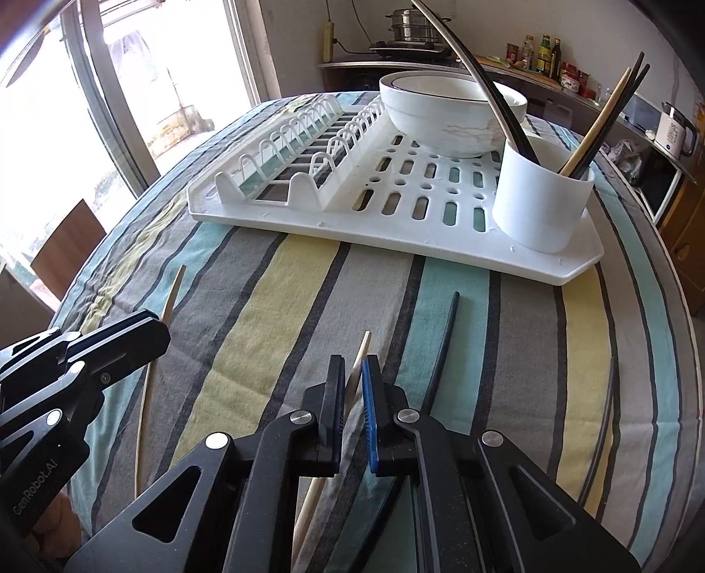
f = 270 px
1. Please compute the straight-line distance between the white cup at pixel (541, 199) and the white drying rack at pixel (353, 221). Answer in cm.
Around 12.8 centimetres.
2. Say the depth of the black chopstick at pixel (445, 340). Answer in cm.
Around 13.9 centimetres.
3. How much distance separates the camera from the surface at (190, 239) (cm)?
Around 22.0 centimetres.
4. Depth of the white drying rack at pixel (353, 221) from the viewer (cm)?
Around 18.7 centimetres.
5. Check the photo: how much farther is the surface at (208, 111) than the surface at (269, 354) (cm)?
Around 204.9 centimetres.
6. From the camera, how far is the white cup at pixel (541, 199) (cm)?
Around 12.5 centimetres.
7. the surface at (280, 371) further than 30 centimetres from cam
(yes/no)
No.
